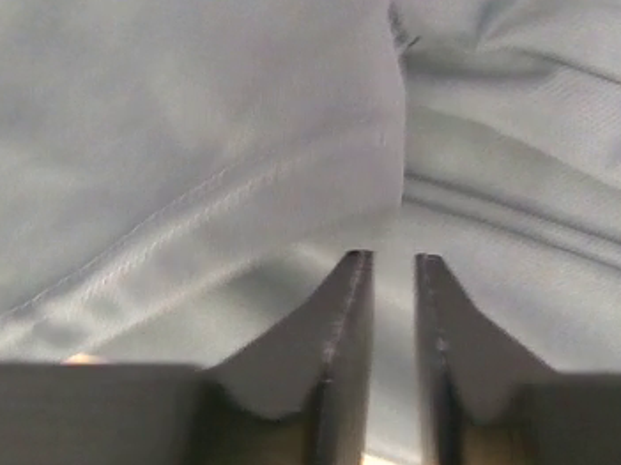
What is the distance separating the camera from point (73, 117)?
7.58 inches

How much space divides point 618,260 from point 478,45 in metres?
0.07

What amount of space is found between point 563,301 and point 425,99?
7.3 centimetres

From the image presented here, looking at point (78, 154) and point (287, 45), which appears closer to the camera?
point (287, 45)

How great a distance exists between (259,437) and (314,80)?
128 millimetres

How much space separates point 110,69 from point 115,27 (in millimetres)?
11

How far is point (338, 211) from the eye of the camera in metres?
0.16

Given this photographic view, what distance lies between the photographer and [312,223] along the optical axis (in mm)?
166

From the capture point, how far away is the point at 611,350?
20.2cm

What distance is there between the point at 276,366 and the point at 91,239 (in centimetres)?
11.8

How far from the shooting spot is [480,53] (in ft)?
0.59

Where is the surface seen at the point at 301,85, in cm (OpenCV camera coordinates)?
(-0.2, -3.5, 16.5)

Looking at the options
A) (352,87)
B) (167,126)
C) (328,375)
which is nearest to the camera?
(328,375)

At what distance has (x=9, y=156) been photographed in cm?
19.9

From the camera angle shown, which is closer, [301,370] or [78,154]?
[301,370]

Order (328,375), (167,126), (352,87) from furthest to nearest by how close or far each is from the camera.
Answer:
(167,126) > (352,87) > (328,375)

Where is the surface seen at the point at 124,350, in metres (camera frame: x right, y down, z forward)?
(-0.054, 0.035, 0.216)

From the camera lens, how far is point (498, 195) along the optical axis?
192 millimetres

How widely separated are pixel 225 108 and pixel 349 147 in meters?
0.04

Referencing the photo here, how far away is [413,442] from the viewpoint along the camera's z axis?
217 millimetres

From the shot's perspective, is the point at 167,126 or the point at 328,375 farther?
the point at 167,126

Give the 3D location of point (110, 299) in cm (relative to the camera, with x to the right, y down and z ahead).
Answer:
(-5.0, 1.7, 18.5)

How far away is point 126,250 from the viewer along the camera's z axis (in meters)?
0.18
